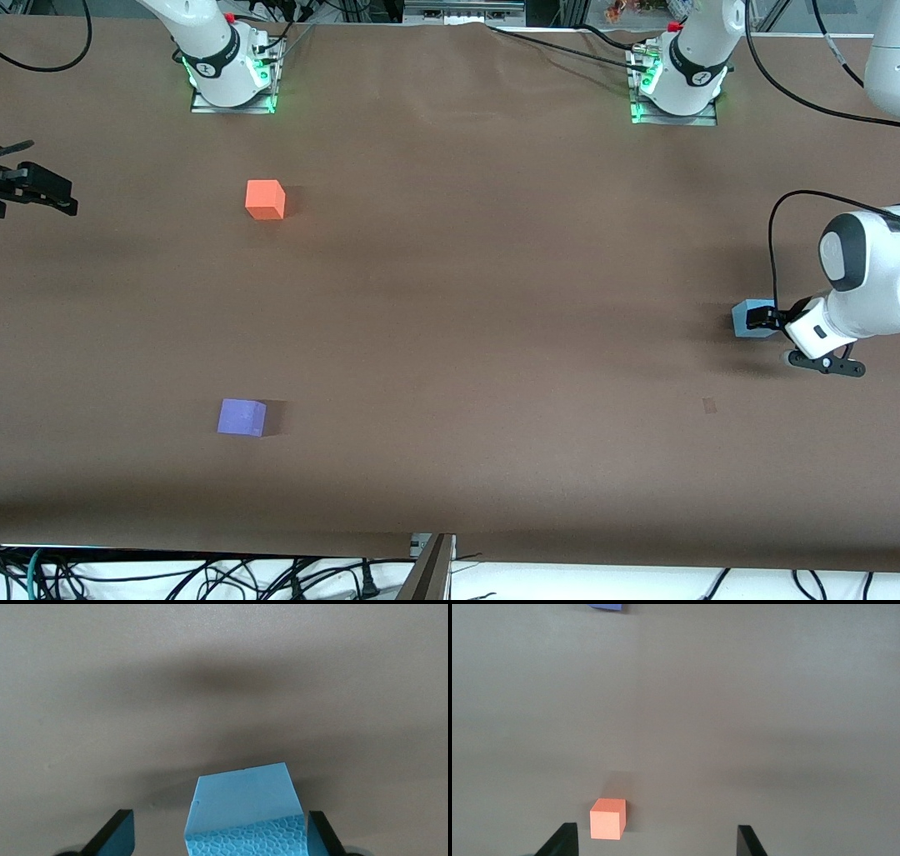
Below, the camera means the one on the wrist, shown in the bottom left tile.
(1) Should the end effector go left or right so it's aligned with the block at x=245, y=824?
Solution: Right.
